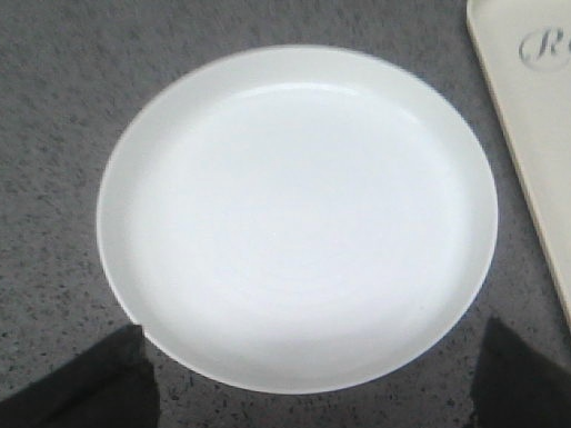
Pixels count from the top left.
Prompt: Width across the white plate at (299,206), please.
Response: 18.1 centimeters

